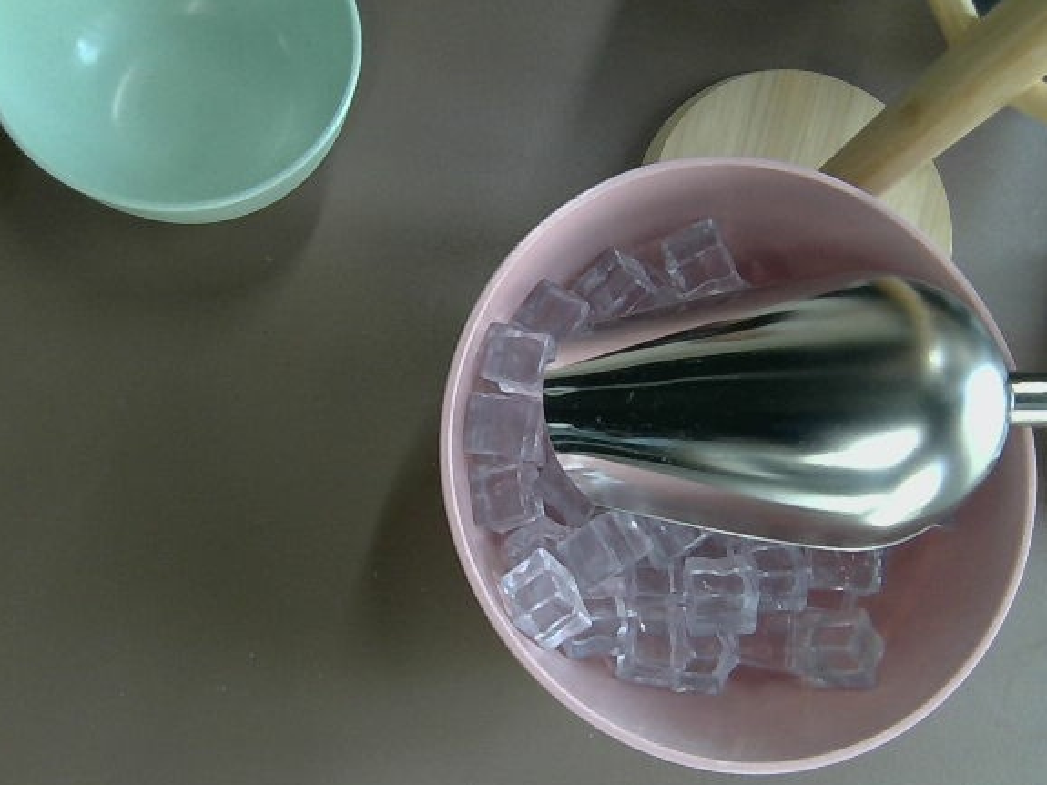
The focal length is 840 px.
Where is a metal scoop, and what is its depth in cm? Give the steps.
Position in the image: (838, 416)
Opposite edges: (803, 289), (838, 547)
Size in pixels = sqrt((838 - 803)**2 + (547 - 289)**2) = 260 px
Actual size ~ 8.6 cm
Distance = focal length * actual size / size in pixels = 840 * 8.6 / 260 = 27.8 cm
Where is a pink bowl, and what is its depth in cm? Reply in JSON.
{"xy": [792, 223], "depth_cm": 30.8}
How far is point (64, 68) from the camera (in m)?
0.329
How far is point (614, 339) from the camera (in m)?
0.287
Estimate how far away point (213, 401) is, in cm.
34.5
